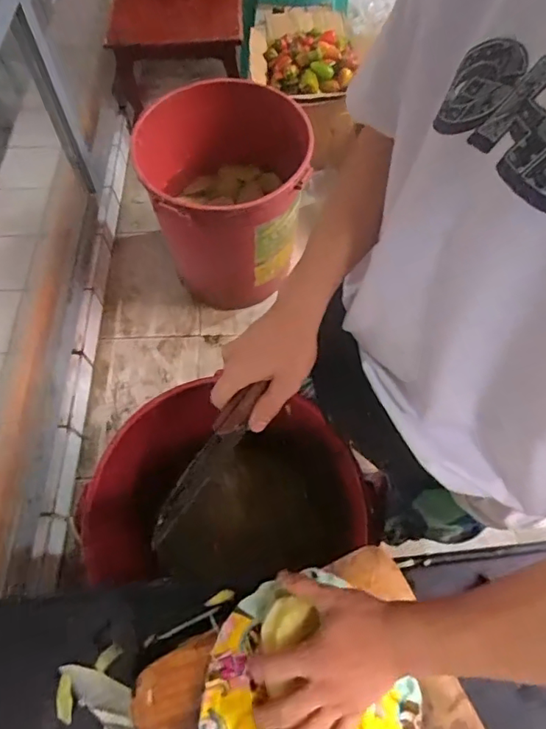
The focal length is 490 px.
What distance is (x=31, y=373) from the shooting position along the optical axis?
129.6 centimetres

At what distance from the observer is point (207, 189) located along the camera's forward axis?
4.689ft

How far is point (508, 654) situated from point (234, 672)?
0.256m

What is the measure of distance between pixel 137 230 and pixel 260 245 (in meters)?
0.623

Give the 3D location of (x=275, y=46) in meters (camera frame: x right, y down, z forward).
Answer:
(0.005, -1.092, 1.504)

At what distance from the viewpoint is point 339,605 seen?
0.518 meters

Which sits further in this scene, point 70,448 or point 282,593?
point 70,448

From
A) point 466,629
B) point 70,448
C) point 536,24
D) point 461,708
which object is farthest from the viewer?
point 70,448

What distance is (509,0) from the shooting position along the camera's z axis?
21.4 centimetres

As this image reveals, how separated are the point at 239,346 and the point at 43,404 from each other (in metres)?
1.004

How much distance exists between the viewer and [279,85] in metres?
1.471

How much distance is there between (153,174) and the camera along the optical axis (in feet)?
4.332

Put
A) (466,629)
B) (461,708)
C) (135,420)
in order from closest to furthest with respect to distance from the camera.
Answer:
(466,629), (461,708), (135,420)

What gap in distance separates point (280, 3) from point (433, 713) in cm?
201.7

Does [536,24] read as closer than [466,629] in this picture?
Yes

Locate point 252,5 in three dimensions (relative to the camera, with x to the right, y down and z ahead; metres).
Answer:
(-0.079, -1.304, 1.564)

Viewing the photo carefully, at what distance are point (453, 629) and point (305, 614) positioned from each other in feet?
0.471

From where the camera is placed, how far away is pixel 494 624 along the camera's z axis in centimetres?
41.9

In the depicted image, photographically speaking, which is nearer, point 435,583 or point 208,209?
point 435,583

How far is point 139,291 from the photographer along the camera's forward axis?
1.593 metres

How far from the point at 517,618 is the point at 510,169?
32.5cm

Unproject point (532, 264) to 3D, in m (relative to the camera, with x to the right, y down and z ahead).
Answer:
(0.144, -0.060, 0.275)

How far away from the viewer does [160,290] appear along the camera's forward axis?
1621mm
